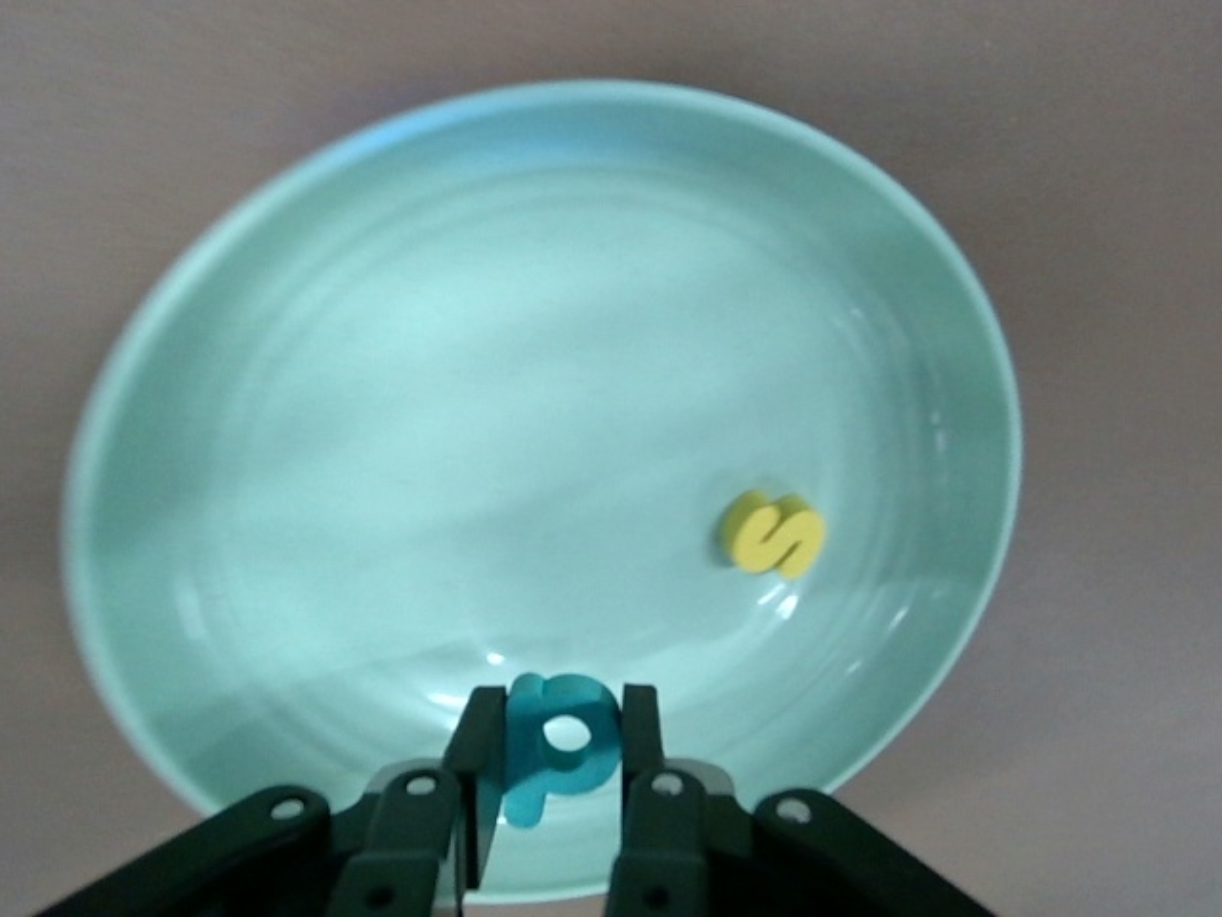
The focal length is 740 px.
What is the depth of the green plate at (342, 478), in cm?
14.4
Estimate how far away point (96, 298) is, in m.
0.136
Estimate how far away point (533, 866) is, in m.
0.203
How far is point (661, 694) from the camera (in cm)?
20.5
